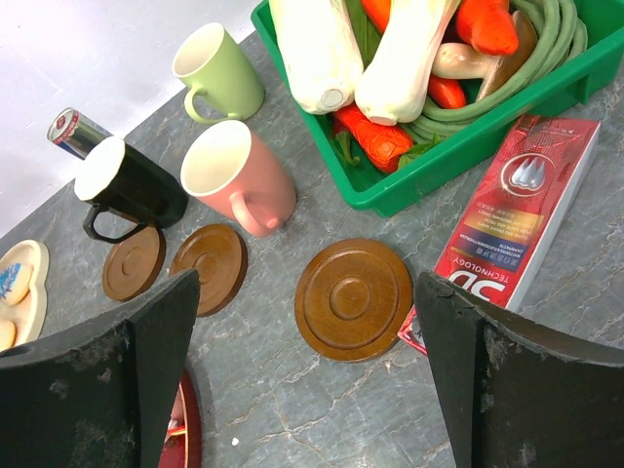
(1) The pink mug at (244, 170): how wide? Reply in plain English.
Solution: Something like 7.7 centimeters.
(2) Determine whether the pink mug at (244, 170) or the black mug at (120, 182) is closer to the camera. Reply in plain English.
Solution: The pink mug is nearer.
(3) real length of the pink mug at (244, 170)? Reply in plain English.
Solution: close to 11.8 centimeters
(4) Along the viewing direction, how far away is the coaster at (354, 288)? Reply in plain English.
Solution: Somewhere near 33.7 centimeters.
